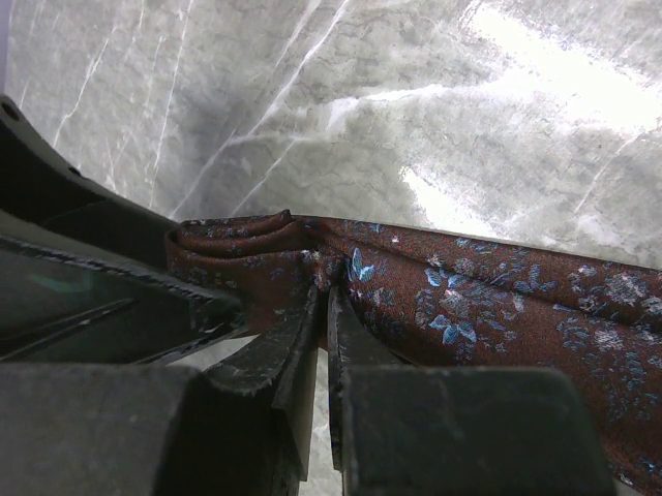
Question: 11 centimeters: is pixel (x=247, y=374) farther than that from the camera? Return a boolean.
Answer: false

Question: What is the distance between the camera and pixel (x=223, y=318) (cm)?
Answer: about 13.8 centimeters

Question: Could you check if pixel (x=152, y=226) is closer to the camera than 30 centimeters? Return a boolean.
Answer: true

